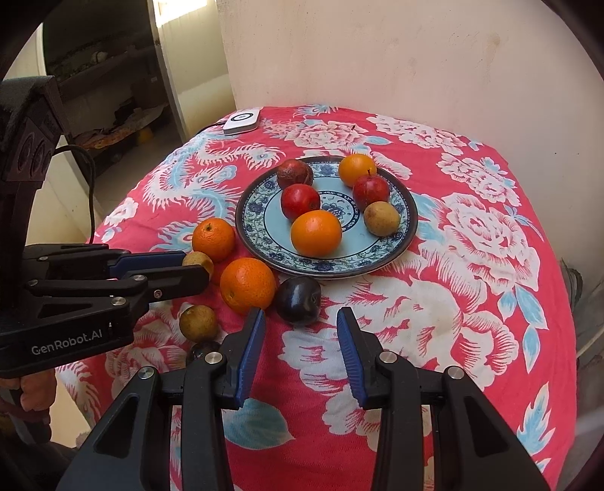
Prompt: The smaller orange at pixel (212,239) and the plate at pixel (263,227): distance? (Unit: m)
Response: 0.045 meters.

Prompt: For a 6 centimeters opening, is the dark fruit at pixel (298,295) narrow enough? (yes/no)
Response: Yes.

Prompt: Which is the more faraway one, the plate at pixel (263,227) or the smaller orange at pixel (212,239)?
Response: The plate.

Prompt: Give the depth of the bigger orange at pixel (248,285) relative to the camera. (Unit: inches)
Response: 4.9 inches.

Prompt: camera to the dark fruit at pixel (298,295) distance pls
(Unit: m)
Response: 0.126 meters.

